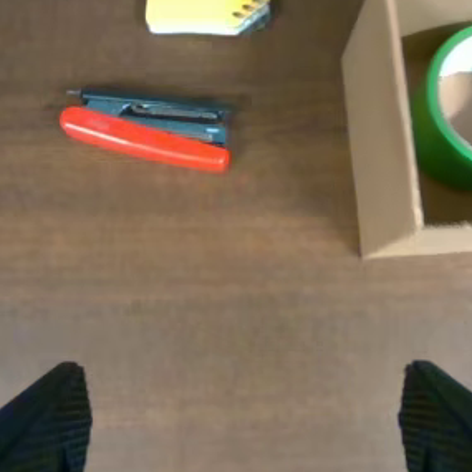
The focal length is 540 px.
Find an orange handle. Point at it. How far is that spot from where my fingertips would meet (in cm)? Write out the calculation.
Where the fingertips would meet: pixel (247, 388), depth ~ 9.5 cm
Orange handle: pixel (98, 130), depth ~ 31.8 cm
Forward = object depth - fingertip depth = 31.8 - 9.5 = 22.3 cm
Right of the fingertips ~ -9.0 cm
Down from the fingertips ~ -7.4 cm
Distance = sqrt(forward**2 + right**2 + down**2) = sqrt(22.3**2 + (-9.0)**2 + (-7.4)**2) = 25.2 cm
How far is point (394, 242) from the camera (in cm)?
26.1
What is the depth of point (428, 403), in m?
0.083
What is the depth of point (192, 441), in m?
0.302
